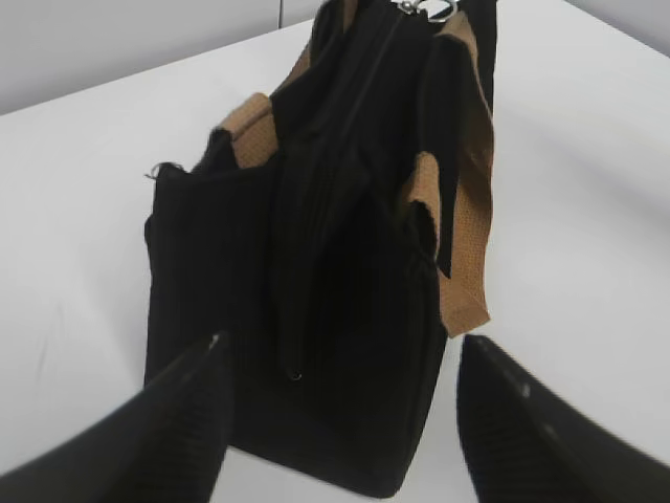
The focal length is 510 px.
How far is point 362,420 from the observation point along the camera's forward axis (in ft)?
0.842

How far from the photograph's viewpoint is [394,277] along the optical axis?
0.197 metres

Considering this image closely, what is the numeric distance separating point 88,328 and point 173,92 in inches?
9.24

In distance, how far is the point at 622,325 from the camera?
0.372m

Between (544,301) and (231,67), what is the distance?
0.350 meters

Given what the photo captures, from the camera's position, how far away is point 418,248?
0.188m

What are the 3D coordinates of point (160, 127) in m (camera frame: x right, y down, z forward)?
(-0.147, -0.090, 0.437)

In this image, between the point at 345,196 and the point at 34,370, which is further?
the point at 34,370

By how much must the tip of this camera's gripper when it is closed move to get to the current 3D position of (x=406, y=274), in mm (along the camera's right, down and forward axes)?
(24, -20, 74)

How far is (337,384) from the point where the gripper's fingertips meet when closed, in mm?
134

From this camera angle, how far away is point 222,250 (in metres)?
0.197

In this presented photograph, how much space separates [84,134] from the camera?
0.421 metres

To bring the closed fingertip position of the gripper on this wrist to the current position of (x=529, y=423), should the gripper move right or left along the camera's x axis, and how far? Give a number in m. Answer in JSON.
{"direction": "right", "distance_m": 0.028}

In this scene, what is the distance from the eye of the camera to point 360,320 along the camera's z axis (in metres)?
0.219

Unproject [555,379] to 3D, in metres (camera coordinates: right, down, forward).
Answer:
(0.144, 0.095, 0.340)

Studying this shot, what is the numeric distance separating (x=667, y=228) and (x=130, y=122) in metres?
0.460

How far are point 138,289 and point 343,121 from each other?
210mm

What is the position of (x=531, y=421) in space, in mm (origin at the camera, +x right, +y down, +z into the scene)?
(31, 30, 82)

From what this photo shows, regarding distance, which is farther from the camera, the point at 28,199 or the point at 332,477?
the point at 28,199

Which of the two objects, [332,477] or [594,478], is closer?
[594,478]

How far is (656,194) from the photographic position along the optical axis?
0.461 m

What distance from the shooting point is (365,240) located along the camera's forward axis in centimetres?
19.4

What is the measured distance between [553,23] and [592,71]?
97mm

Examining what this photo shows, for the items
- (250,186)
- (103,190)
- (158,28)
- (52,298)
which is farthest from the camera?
(158,28)

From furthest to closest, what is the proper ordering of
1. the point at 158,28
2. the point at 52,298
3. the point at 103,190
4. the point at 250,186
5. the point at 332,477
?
the point at 158,28 > the point at 103,190 > the point at 52,298 > the point at 332,477 > the point at 250,186

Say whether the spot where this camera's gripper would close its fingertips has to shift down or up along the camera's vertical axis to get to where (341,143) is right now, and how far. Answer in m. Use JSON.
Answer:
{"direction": "up", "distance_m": 0.070}

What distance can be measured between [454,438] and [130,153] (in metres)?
0.318
